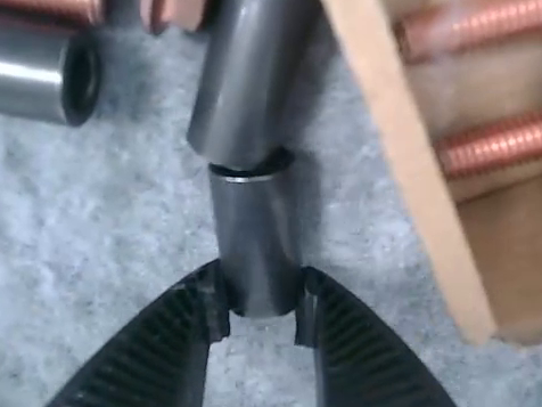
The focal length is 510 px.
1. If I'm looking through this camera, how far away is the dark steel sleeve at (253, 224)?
0.102 meters
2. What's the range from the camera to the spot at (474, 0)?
0.091 meters
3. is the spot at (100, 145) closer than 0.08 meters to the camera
no
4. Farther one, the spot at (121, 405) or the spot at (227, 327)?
the spot at (227, 327)
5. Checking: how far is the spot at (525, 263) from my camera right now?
0.092 meters
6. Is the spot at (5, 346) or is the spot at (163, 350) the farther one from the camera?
the spot at (5, 346)
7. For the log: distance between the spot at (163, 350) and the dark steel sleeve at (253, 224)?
0.029 meters
